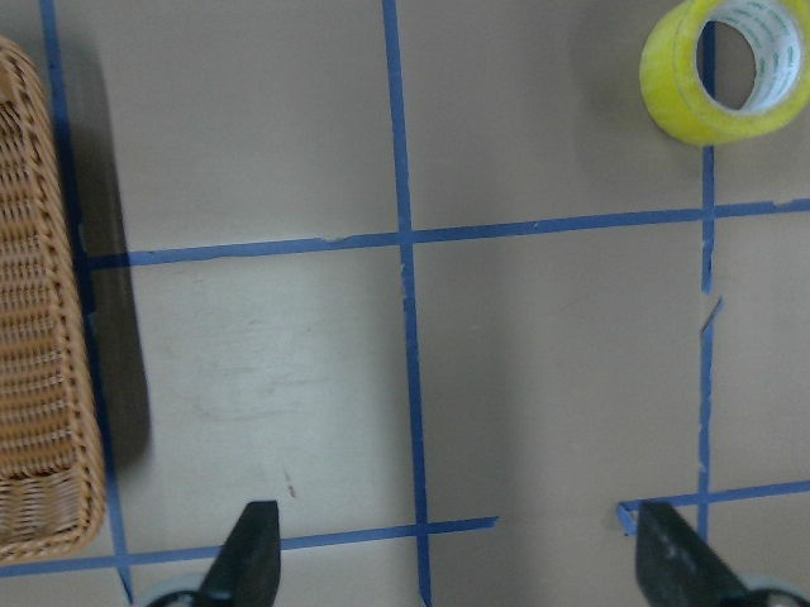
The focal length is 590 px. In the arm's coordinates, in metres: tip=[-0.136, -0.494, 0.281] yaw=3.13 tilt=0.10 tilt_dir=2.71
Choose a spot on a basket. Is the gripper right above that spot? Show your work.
Basket: pixel (52, 460)
Going straight down, the gripper lands at: (390, 327)
Error right in the picture: about -0.243 m
Error up in the picture: about -0.086 m
Picture right, in the arm's axes = (cos(yaw), sin(yaw)) = (cos(3.13), sin(3.13)) = (-1.000, 0.012)
Picture up, in the arm's axes = (-sin(yaw), cos(yaw)) = (-0.012, -1.000)
Move = error right * picture right + error up * picture up = -0.243 * (-1.000, 0.012) + (-0.086) * (-0.012, -1.000) = (0.244, 0.083) m
New position = tip + move = (-0.136, -0.494) + (0.244, 0.083) = (0.108, -0.411) m
Distance to move = sqrt(0.244^2 + 0.083^2) = 0.258 m
Lined up (within 0.02 m)? 0.258 >= 0.02, so no
